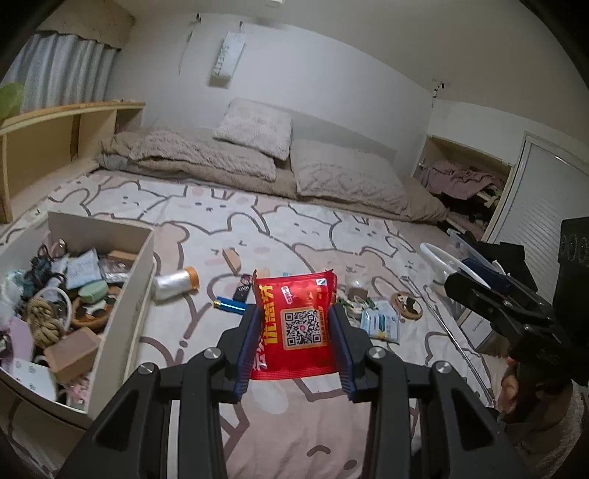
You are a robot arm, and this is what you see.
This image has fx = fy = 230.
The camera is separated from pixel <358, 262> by 66.9 cm.
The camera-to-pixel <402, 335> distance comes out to 42.6 cm.
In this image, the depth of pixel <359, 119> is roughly 127.1 cm.
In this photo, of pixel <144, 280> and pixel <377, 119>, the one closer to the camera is pixel <144, 280>.
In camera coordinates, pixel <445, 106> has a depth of 113.5 cm.
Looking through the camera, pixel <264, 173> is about 94.7 cm away.
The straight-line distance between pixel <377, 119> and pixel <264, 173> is 96.9 cm.
